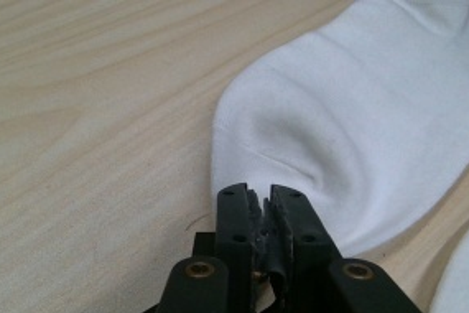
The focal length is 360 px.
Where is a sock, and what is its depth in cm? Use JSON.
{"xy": [361, 114], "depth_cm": 12.8}
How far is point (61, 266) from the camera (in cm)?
10.2
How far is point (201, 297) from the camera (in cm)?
6.1
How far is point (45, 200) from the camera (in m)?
0.11
